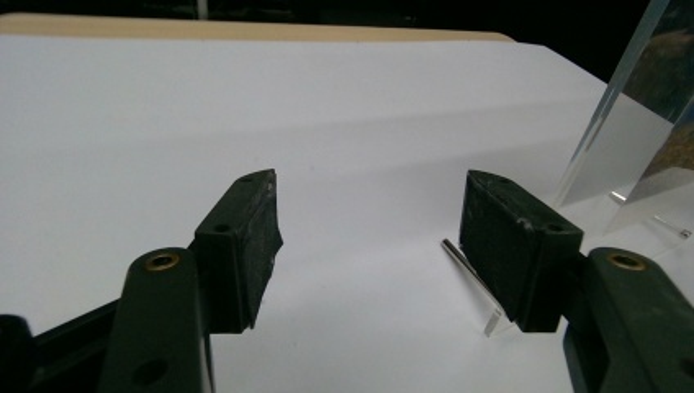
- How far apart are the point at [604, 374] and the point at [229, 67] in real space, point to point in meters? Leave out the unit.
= 0.385
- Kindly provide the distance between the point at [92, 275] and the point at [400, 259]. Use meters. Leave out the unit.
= 0.182
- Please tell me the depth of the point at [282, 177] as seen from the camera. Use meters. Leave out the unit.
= 0.275
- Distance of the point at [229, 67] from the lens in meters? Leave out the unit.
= 0.368
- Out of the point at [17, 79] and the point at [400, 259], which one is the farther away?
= point at [17, 79]
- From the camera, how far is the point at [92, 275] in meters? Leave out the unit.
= 0.190
